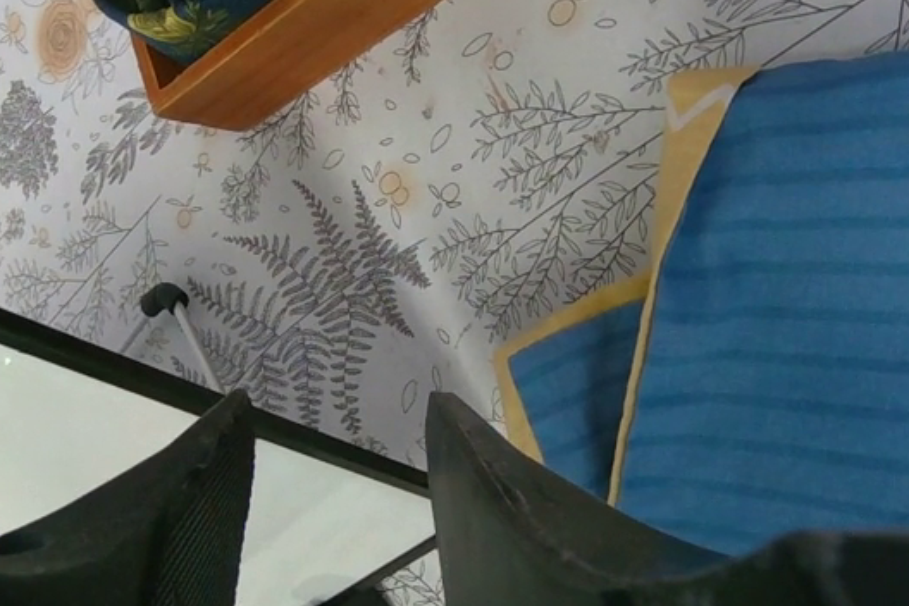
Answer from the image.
[request] State whether the blue cloth located at (842, 408) appears left or right of the gripper.
A: right
B: left
[reply] A: right
